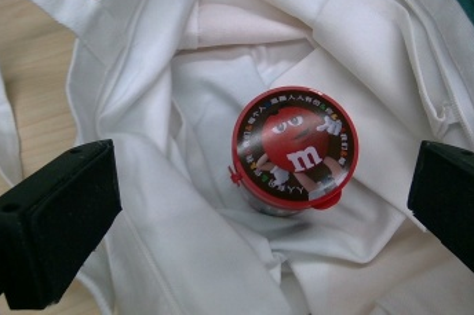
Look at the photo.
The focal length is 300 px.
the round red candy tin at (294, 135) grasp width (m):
0.06
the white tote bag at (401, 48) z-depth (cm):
21
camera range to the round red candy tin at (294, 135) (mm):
151
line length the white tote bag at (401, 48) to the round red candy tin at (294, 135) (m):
0.12
